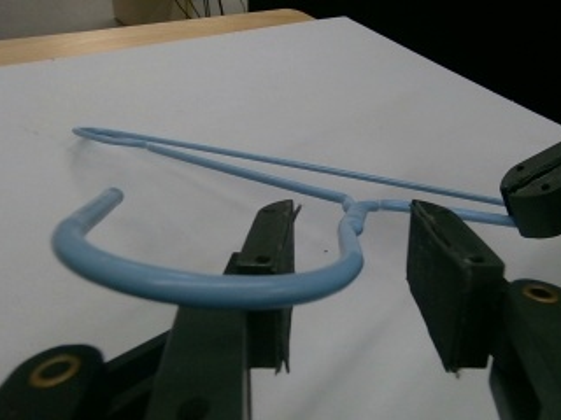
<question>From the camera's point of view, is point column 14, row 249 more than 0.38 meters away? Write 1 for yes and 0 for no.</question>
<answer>0</answer>
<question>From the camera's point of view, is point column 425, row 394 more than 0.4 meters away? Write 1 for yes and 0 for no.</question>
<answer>0</answer>
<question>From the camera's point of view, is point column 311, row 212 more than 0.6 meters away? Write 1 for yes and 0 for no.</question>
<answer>0</answer>
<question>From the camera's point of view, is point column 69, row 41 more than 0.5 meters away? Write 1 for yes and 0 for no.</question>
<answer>0</answer>
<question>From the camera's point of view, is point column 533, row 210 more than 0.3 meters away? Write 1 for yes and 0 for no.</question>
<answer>0</answer>
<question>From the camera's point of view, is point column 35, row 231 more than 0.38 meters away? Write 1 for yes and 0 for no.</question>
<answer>0</answer>
